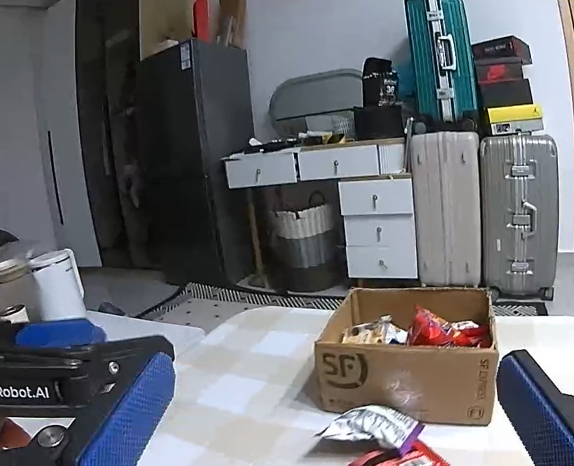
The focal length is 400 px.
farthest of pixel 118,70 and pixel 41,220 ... Pixel 41,220
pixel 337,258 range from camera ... 227 centimetres
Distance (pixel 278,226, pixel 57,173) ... 239 centimetres
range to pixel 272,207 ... 236 centimetres
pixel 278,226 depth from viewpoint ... 225 centimetres
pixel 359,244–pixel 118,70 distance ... 221 centimetres
